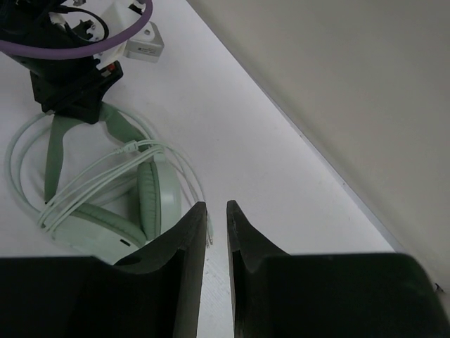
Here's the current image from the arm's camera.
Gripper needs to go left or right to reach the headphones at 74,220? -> left
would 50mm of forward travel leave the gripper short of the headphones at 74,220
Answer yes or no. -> yes
